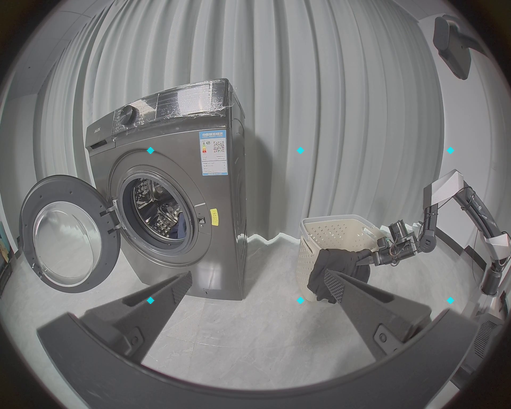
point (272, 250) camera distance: 94.5 cm
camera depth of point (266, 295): 62.5 cm
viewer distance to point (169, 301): 6.6 cm
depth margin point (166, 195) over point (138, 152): 36.6 cm
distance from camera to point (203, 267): 48.0 cm
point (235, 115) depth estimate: 34.3 cm
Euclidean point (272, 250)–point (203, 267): 57.0 cm
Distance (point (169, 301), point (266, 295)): 69.8 cm
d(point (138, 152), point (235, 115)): 30.3 cm
